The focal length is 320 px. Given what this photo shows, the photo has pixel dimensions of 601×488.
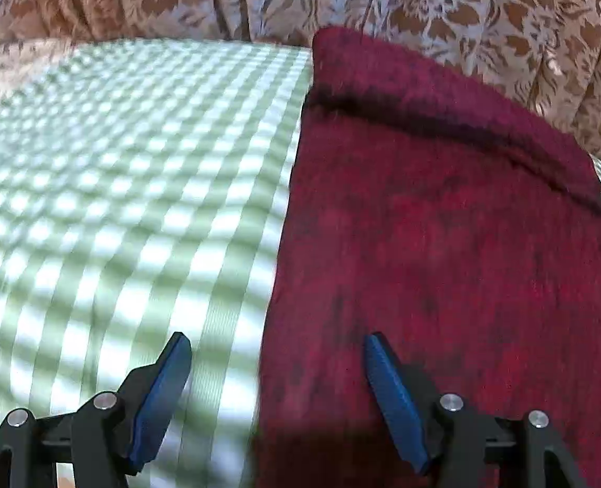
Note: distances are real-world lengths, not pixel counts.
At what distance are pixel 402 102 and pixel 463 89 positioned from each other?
106mm

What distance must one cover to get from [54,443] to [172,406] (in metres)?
0.040

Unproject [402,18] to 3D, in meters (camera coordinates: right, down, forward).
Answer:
(0.184, -0.389, 0.437)

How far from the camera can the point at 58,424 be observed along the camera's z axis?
0.188ft

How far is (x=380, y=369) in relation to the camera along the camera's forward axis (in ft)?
0.321

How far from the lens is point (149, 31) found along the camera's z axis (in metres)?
0.452

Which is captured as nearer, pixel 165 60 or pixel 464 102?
pixel 464 102

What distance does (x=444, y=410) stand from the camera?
0.069 metres

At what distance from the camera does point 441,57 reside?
0.473 m

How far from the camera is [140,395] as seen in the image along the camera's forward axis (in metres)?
0.072

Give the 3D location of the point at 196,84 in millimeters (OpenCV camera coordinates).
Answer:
(-111, -177, 311)

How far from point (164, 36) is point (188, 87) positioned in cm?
29.6

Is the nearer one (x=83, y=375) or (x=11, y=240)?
(x=83, y=375)

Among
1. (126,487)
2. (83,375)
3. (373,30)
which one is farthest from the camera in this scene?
(373,30)

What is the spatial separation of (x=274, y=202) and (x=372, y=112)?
0.149 m

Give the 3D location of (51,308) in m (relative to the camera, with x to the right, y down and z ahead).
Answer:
(-0.108, 0.027, 0.108)

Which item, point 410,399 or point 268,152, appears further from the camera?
point 268,152

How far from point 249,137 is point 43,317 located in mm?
175

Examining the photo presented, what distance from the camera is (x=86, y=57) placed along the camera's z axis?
1.277 feet

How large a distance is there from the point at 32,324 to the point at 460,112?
33.9 cm

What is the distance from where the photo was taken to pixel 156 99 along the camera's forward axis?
0.924 ft

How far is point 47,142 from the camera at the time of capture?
0.217 metres

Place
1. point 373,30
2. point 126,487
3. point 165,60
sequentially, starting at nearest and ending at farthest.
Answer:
point 126,487 → point 165,60 → point 373,30
